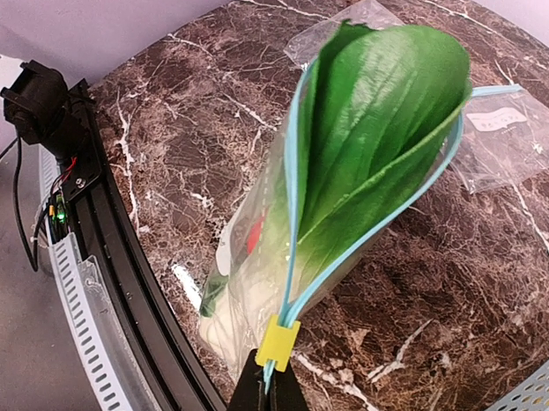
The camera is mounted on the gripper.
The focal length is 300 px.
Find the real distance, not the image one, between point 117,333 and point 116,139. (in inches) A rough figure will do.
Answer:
10
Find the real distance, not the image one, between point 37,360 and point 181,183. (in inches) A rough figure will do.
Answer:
11
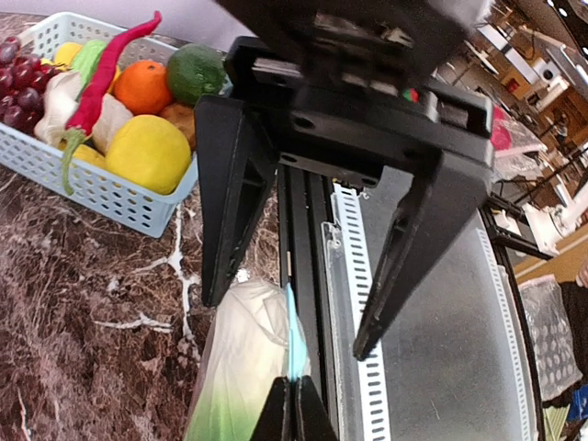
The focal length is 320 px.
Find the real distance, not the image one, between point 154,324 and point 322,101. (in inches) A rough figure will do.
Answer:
10
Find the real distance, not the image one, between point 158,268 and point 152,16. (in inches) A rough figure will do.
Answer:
20
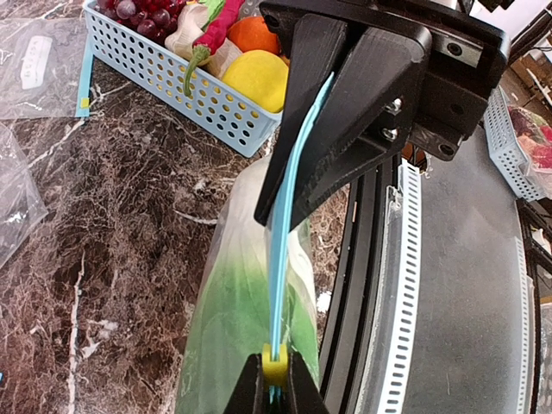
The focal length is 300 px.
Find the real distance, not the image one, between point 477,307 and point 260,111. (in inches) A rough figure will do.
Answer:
17
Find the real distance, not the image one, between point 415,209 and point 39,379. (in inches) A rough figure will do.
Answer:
19
